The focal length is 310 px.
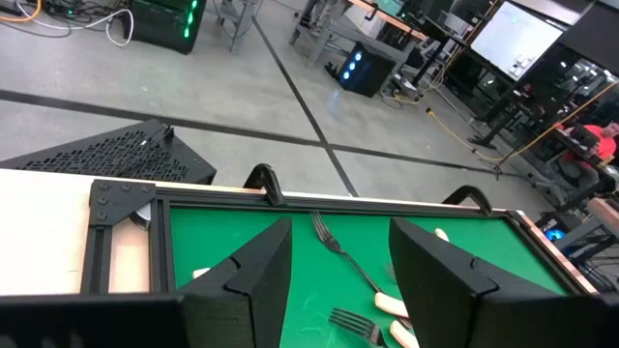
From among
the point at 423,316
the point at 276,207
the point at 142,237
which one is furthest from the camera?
the point at 276,207

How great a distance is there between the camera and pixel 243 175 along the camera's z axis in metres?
1.66

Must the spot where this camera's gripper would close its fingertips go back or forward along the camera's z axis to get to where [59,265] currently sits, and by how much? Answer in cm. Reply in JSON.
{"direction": "forward", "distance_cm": 16.7}

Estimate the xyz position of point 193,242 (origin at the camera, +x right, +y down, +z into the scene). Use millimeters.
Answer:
(-136, 74, 357)

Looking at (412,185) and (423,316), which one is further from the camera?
(412,185)

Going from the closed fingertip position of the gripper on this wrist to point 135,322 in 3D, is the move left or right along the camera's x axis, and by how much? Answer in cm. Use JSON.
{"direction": "left", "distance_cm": 3.1}

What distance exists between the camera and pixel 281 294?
0.286 feet

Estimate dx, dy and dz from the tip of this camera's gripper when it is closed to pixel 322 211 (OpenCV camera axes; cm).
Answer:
(0.5, 3.5, 38.8)

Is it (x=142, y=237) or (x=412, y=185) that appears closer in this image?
(x=142, y=237)

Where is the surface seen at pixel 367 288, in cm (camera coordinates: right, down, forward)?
(7.5, 15.5, 43.4)

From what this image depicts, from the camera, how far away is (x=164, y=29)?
214.1cm

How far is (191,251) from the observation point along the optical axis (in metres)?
0.35

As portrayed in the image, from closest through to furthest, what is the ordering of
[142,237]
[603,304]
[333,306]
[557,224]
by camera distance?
[603,304]
[142,237]
[333,306]
[557,224]

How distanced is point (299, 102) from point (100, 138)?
1992 millimetres

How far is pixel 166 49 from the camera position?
7.239 ft

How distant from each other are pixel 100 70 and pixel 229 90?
2.522 ft

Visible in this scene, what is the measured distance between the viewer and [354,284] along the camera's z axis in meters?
0.43

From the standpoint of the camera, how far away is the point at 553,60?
348.5cm

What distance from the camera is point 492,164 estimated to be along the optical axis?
381.2cm

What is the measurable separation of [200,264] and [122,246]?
79mm

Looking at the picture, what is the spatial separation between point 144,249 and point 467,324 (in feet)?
1.10

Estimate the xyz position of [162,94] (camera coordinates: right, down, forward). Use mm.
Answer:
(-881, -488, 1833)

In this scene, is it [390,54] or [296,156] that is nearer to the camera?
[296,156]

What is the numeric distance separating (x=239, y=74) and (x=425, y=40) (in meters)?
2.18

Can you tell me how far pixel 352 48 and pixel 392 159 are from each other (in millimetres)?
1410

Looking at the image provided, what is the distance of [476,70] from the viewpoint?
4919mm

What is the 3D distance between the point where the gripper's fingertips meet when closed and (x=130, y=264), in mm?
283
